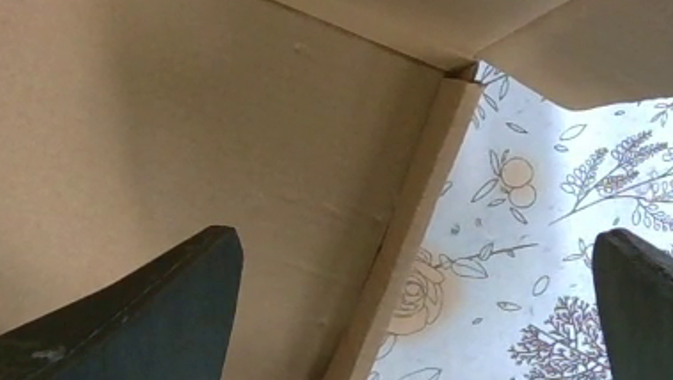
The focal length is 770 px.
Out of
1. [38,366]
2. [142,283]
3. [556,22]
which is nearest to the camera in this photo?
[38,366]

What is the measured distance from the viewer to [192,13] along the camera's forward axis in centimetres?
22.8

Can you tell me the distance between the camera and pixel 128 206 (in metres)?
0.237

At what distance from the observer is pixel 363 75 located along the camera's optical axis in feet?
0.758

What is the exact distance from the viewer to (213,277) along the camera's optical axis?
5.42 inches

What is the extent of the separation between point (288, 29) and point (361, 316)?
3.47 inches

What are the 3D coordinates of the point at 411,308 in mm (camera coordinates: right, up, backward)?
(24, -37, -245)

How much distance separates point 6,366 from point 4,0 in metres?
0.170

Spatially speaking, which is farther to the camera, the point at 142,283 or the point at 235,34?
the point at 235,34

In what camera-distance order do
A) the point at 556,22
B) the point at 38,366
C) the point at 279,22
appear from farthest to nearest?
the point at 279,22 → the point at 556,22 → the point at 38,366

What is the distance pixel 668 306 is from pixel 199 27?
0.165 metres

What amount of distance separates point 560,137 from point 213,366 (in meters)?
0.143

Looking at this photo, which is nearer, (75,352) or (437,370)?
(75,352)

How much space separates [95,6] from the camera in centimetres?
22.8

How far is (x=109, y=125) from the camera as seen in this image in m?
0.233

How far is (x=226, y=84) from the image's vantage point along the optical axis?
23.2 centimetres

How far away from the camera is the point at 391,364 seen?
0.248 m

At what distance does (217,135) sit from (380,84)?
0.051m

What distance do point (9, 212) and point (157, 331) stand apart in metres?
0.146

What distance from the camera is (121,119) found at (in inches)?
9.18

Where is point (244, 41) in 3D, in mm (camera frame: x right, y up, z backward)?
(-27, 44, -230)

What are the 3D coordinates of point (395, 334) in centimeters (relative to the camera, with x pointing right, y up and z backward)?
(1.9, -4.6, -24.6)

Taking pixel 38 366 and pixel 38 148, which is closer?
pixel 38 366
